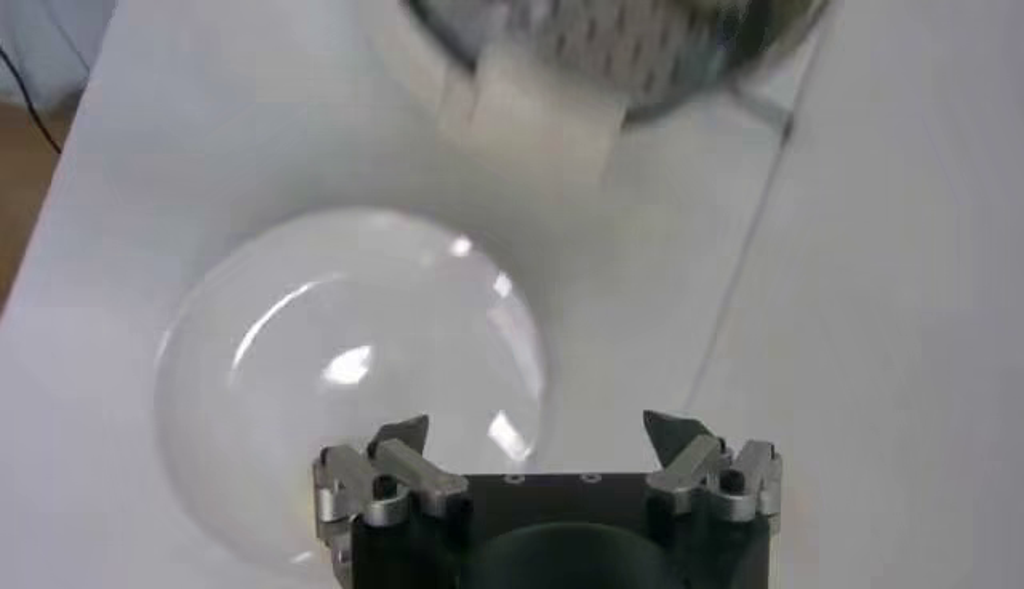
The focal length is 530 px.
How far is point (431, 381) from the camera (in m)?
0.472
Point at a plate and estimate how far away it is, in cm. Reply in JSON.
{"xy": [344, 376], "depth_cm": 44.6}
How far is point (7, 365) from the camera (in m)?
0.371
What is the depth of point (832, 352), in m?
0.635
